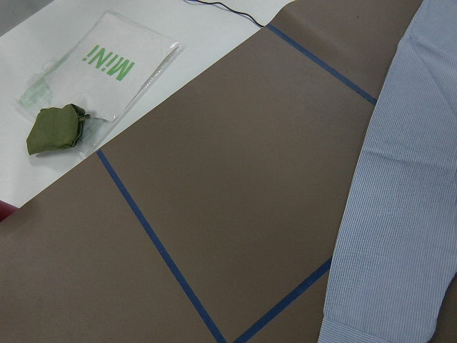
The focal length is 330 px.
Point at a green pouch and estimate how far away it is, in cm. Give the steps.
Location: (58, 128)
Edges: (29, 133), (84, 123)
Span in the image = sqrt((84 - 29)^2 + (133 - 123)^2) = 56 px
Actual span ≈ 12.3 cm
Distance from the camera = focal length * actual span / span in the image = 330 * 12.3 / 56 = 72.5 cm
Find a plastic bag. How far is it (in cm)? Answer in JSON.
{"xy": [115, 64], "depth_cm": 83.3}
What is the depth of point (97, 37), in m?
0.892
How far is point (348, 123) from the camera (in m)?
0.521
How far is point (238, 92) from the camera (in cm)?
58.9
